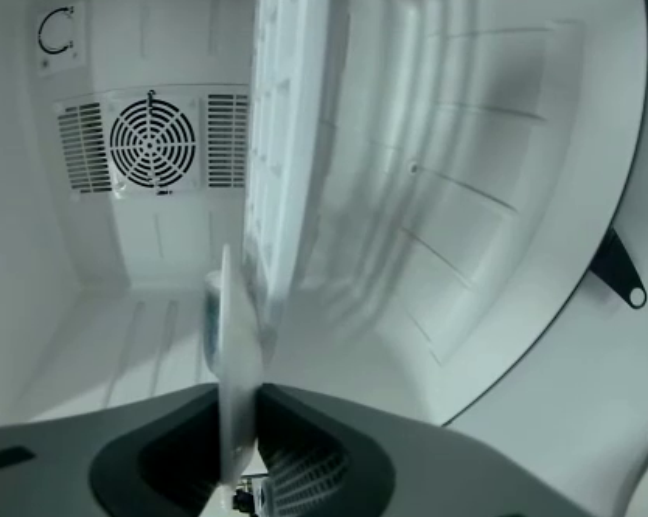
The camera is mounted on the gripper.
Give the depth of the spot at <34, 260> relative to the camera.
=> Around 11.8 centimetres.
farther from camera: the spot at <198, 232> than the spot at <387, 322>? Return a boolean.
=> false
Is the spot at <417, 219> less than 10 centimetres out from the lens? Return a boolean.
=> false
